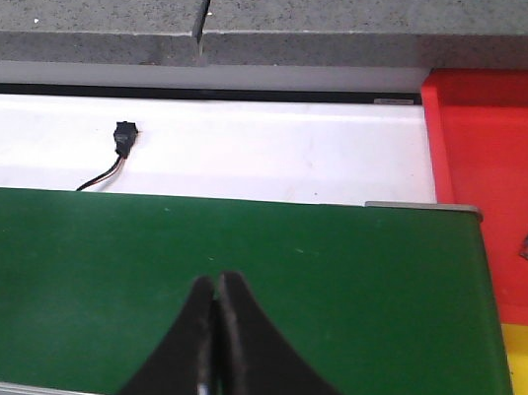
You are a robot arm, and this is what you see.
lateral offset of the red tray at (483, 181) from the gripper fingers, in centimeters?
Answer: right by 23.5
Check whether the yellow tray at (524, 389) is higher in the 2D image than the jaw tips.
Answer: no
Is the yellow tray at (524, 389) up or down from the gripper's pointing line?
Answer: down
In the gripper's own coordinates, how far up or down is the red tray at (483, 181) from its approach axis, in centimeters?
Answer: down by 8.3
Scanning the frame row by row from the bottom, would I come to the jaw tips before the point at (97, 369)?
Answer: no
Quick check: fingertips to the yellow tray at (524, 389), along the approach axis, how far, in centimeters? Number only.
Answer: 16.8
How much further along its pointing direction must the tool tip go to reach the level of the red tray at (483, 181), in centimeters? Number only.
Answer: 31.2
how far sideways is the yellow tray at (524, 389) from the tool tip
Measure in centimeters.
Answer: right by 21.0
